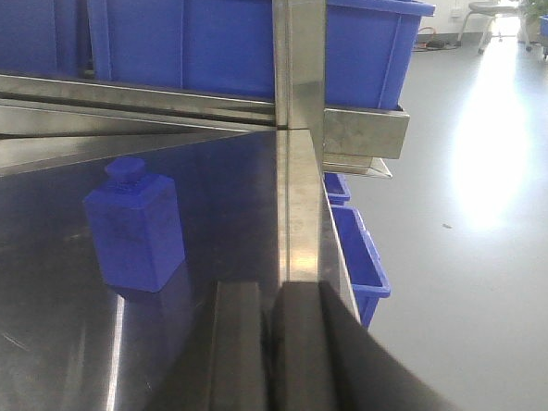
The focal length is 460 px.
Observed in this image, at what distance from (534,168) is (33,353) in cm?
230.8

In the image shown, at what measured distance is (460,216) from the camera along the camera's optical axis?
6.015ft

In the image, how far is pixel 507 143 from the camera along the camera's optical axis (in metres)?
2.417

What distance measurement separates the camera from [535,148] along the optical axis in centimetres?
233.7

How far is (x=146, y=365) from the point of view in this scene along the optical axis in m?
0.273

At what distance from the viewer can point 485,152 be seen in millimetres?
2333

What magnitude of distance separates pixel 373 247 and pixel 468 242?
78.9cm

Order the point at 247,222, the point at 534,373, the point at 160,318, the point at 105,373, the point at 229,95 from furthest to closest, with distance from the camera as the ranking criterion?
the point at 534,373 → the point at 229,95 → the point at 247,222 → the point at 160,318 → the point at 105,373

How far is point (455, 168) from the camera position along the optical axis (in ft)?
7.219

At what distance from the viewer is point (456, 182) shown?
2071mm

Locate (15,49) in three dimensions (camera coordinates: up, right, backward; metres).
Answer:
(0.231, -0.382, -0.670)

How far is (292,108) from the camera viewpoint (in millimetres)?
594

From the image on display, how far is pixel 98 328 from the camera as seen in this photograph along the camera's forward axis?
0.980ft

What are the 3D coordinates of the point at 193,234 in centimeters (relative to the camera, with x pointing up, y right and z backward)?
(-2.5, -6.8, -39.1)

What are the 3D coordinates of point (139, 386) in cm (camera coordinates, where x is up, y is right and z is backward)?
(-10.1, -7.5, -26.0)

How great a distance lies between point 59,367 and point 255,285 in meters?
0.216

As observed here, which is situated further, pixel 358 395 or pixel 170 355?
pixel 170 355

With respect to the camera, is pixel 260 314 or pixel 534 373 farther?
pixel 534 373

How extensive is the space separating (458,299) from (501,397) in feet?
1.140

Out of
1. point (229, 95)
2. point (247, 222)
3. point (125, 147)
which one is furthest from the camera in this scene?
point (229, 95)

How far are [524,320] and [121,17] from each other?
129.9 centimetres

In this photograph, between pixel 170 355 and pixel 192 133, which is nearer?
pixel 170 355

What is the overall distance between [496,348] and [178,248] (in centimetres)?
117.7
